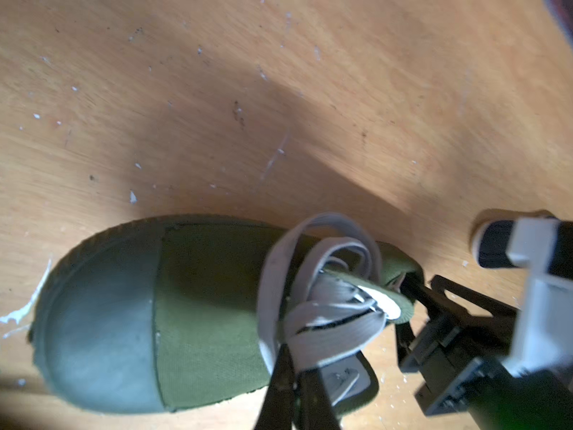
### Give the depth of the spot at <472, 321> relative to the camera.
0.16 metres

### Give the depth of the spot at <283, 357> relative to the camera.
0.09 metres

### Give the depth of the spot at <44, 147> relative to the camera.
0.15 metres

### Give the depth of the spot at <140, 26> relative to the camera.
0.15 metres

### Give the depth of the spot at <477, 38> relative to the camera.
0.26 metres

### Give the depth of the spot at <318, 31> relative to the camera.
0.20 metres

